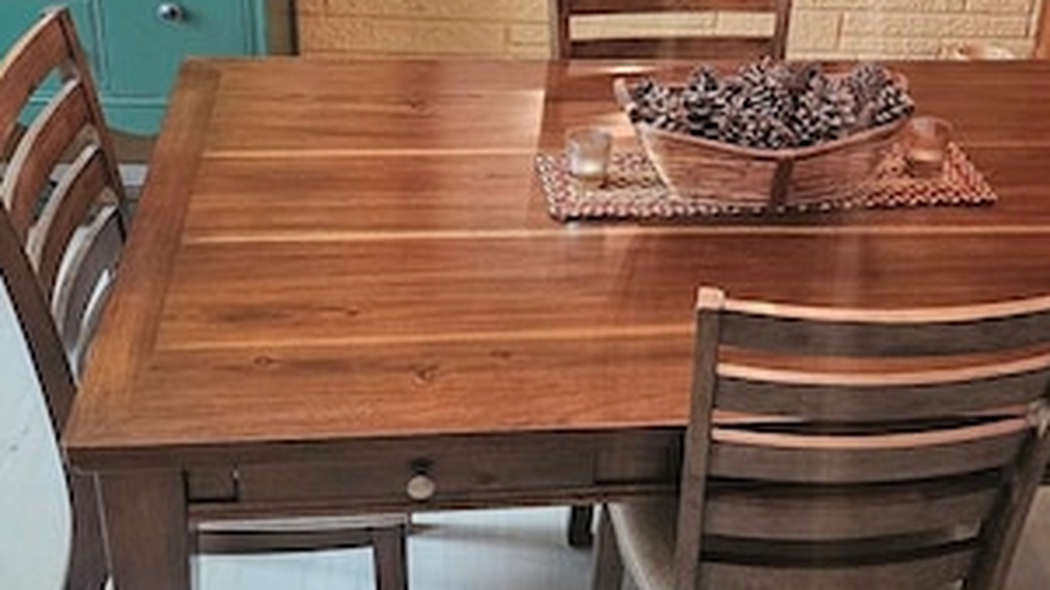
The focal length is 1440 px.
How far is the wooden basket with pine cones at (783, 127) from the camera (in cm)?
186.9
